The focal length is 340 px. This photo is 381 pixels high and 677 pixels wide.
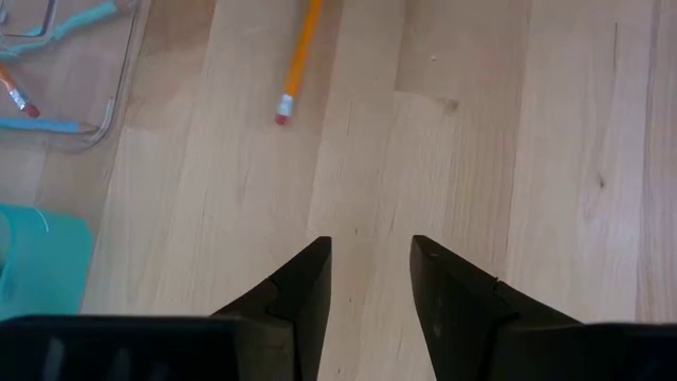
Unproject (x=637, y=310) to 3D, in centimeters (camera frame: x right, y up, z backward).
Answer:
(20.4, -8.0, -23.4)

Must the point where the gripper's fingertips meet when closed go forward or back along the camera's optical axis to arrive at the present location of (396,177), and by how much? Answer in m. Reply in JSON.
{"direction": "forward", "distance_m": 0.130}

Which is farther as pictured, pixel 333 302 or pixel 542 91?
pixel 542 91

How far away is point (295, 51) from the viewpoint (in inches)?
9.78

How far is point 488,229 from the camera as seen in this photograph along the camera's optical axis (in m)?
0.237

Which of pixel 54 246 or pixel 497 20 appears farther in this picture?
pixel 497 20

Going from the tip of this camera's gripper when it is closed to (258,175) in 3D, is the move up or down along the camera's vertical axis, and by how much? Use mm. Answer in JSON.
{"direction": "up", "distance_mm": 32}

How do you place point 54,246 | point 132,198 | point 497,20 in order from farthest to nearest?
1. point 497,20
2. point 132,198
3. point 54,246

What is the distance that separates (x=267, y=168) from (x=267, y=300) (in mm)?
181

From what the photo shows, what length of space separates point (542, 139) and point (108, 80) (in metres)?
0.314

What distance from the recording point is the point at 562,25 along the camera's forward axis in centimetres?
25.7

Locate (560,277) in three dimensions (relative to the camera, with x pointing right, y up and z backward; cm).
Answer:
(15.1, -5.8, -23.5)

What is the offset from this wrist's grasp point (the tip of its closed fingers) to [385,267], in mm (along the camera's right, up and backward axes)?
(20, -30, -123)

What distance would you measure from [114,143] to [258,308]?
0.233 meters

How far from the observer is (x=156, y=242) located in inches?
9.05

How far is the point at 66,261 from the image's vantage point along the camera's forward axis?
0.206 meters

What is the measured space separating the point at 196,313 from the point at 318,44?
0.206 metres

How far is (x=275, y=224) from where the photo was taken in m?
0.234

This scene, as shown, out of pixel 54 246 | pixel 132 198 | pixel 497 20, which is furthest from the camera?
pixel 497 20

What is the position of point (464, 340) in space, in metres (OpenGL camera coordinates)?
(0.026, -0.031, -0.071)

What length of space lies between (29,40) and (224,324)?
0.322m

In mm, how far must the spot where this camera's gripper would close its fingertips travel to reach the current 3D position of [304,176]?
137

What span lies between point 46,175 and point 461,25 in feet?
1.033

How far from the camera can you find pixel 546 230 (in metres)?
0.238

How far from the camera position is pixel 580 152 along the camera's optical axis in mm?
246

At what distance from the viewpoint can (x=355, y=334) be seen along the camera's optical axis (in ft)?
0.742
